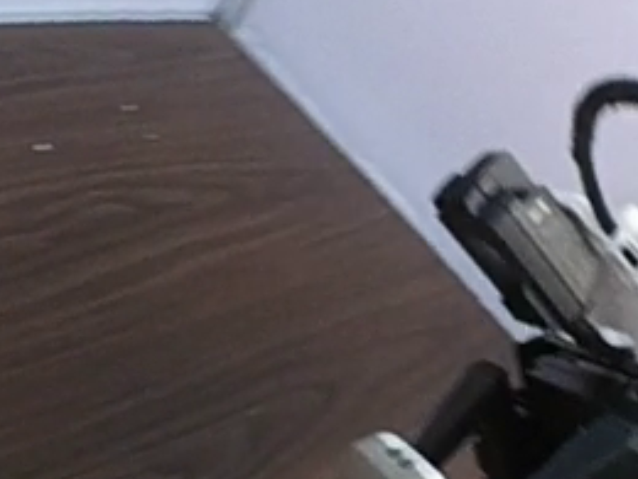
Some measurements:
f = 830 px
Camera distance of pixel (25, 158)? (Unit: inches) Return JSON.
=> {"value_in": 22.4}
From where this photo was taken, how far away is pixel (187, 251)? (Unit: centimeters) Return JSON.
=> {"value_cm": 58.9}
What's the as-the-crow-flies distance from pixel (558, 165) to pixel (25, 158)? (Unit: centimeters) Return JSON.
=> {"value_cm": 48.3}
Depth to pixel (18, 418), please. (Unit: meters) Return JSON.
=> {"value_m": 0.417}
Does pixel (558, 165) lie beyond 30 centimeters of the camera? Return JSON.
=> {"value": true}
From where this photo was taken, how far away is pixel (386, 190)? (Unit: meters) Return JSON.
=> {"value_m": 0.809}
